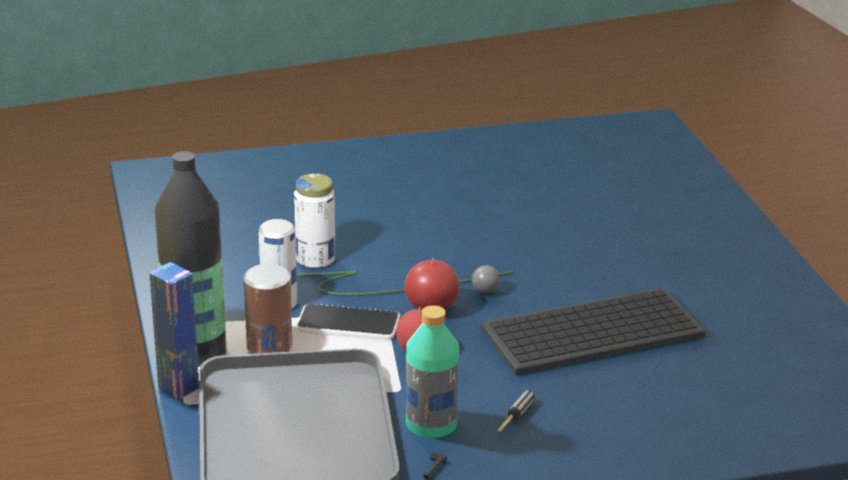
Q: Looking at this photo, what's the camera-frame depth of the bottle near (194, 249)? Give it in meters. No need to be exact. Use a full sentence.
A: Seen from the camera, the bottle near (194, 249) lies at a depth of 2.3 meters.
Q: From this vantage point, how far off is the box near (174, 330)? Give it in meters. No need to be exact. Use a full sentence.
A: The estimated depth of the box near (174, 330) from the camera is 2.3 meters.
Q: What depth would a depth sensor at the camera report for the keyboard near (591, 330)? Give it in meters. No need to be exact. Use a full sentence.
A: Seen from the camera, the keyboard near (591, 330) lies at a depth of 2.5 meters.
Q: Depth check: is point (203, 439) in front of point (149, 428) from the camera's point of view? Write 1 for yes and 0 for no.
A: 1
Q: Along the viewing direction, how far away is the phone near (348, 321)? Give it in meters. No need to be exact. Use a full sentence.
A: In this image, the depth of the phone near (348, 321) is roughly 2.5 meters.
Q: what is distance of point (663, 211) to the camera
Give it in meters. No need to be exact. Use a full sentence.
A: The image puts point (663, 211) at a depth of 2.8 meters.
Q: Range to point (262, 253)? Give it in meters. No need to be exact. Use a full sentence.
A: The scene depth at point (262, 253) is 2.5 meters.
